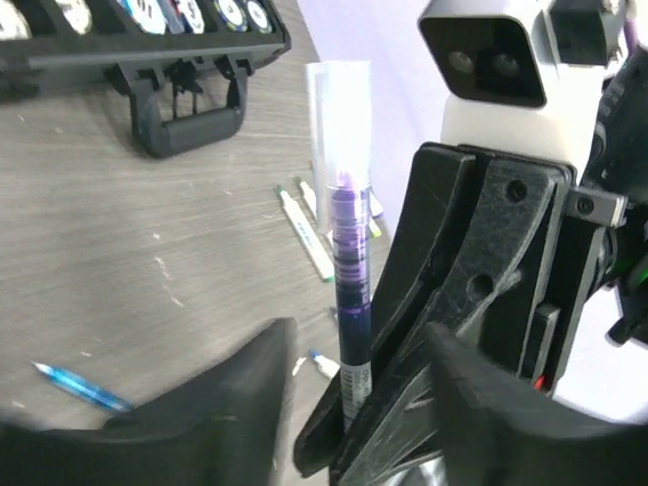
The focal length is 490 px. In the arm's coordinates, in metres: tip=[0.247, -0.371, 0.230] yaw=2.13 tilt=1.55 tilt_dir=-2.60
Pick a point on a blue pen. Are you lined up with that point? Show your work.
Blue pen: pixel (79, 387)
Where the gripper would land if lowered vertically: (357, 335)
Error right in the image ≈ 0.012 m, ignoring height (the point only appears left of the landing spot because of the viewpoint)
Error up in the image ≈ 0.043 m, ignoring height (the point only appears below the landing spot because of the viewpoint)
Image right, in the arm's axes = (cos(yaw), sin(yaw)) = (cos(2.13), sin(2.13)) = (-0.531, 0.848)
Image up, in the arm's axes = (-sin(yaw), cos(yaw)) = (-0.848, -0.531)
Move = error right × image right + error up × image up = 0.012 × (-0.531, 0.848) + 0.043 × (-0.848, -0.531) = (-0.043, -0.013) m
Target = tip + move = (0.247, -0.371) + (-0.043, -0.013) = (0.204, -0.384) m
Distance to move = √((-0.043)² + (-0.013)²) = 0.045 m
Lined up (within 0.02 m)? 0.045 ≥ 0.02, so no
